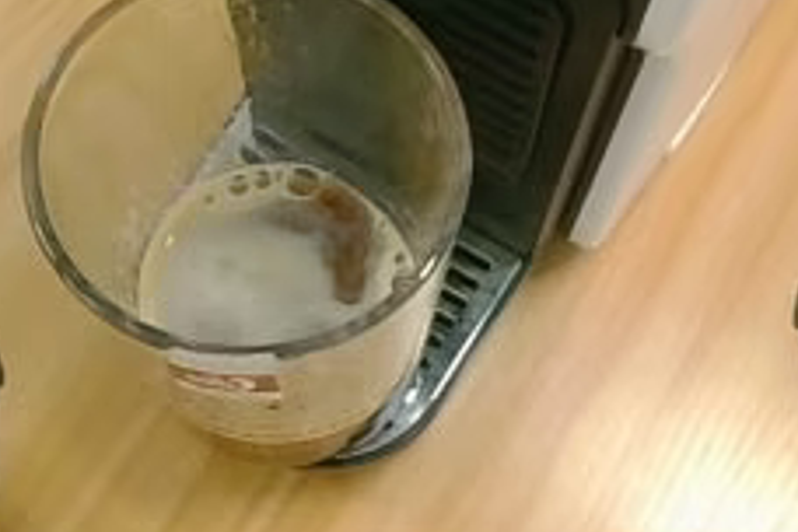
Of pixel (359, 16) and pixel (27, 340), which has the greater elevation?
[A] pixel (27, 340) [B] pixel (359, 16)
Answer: B
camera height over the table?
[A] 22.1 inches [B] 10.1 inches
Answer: B
